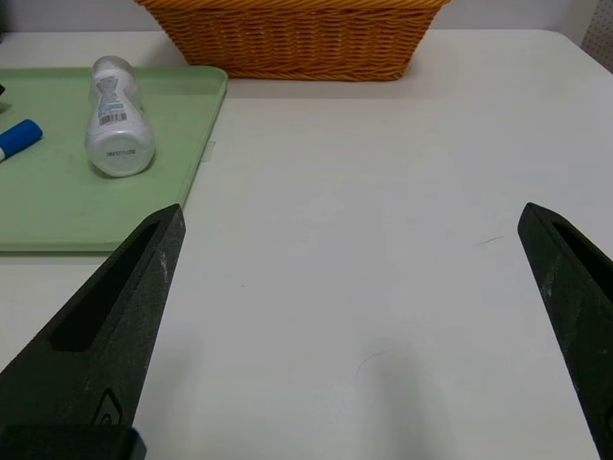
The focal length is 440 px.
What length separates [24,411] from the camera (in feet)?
0.202

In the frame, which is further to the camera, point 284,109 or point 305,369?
point 284,109

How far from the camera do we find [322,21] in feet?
1.301

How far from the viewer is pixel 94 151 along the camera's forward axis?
305mm

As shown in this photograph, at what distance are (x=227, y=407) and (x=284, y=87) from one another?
1.099ft

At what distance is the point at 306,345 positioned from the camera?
0.706ft

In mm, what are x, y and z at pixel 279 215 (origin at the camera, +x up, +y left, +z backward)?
(9, 18, -291)

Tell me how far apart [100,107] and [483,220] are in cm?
28.4

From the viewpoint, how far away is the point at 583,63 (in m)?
0.481

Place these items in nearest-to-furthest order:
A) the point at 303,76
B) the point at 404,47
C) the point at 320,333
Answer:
the point at 320,333 → the point at 404,47 → the point at 303,76

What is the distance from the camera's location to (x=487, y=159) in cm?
33.8

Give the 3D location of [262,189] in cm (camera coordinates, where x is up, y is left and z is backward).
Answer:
(2.8, 3.1, -31.3)

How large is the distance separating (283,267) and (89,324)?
17.5cm

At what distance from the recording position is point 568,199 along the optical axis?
11.78 inches

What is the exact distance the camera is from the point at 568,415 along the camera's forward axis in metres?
0.185

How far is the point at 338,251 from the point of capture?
10.43 inches

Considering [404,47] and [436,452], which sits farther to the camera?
[404,47]

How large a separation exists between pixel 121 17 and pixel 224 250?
0.473 metres

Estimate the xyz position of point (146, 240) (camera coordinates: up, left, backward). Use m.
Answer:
(-0.002, 0.037, -0.101)

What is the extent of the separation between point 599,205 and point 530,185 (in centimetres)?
4.5

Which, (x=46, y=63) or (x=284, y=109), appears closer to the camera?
(x=284, y=109)

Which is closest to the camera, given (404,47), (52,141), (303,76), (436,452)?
(436,452)

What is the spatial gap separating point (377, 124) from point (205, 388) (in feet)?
0.886
